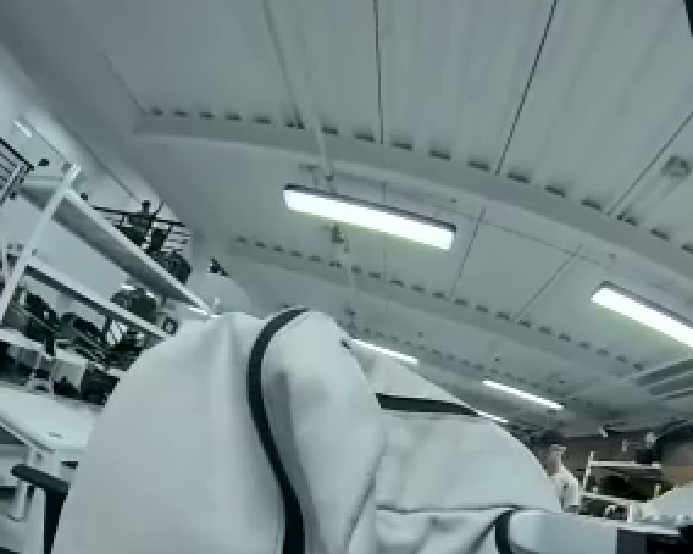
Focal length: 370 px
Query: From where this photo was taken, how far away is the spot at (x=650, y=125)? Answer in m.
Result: It's 1.459 m away.
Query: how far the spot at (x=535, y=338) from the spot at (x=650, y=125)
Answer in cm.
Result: They're about 265.5 cm apart.
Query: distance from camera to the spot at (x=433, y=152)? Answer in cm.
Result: It's roughly 231.2 cm from the lens.
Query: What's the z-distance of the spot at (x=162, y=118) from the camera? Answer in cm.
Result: The camera is 284.7 cm from the spot at (x=162, y=118).
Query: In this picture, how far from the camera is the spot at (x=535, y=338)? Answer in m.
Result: That's 3.632 m.
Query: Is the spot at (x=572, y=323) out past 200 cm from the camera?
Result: yes
